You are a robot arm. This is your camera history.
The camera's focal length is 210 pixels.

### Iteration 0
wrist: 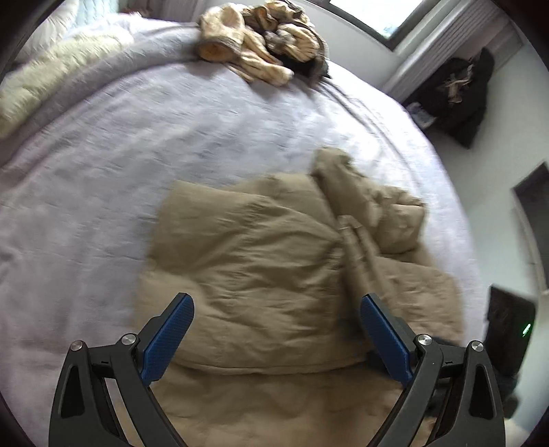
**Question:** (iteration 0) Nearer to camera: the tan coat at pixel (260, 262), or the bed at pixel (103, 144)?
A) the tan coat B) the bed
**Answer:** A) the tan coat


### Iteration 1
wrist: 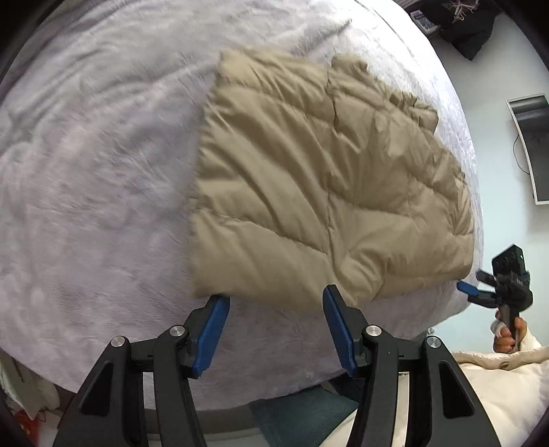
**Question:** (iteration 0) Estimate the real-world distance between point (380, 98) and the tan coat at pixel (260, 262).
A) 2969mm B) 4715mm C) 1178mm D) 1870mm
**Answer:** C) 1178mm

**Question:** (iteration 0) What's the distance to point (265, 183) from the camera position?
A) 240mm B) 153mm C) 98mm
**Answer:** A) 240mm

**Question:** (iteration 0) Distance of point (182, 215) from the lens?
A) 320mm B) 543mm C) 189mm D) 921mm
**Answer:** C) 189mm

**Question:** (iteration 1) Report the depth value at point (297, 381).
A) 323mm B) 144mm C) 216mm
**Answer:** C) 216mm

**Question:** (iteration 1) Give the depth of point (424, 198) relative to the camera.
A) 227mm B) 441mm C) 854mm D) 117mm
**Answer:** A) 227mm

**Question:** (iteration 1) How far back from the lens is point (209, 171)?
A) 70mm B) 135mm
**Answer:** B) 135mm

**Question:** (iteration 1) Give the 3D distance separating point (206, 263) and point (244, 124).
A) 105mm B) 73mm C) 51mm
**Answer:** A) 105mm

